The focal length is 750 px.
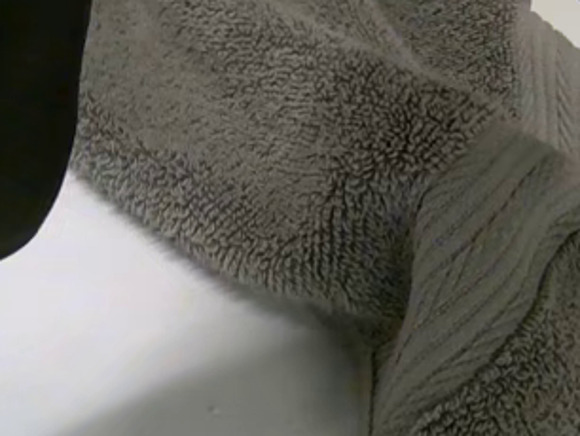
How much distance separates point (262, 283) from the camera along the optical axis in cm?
20.2

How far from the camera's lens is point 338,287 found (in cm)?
19.8

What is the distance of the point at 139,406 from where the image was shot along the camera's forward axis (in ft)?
0.579

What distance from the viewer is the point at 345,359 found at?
19.6 centimetres

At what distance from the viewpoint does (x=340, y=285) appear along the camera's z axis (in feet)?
0.648
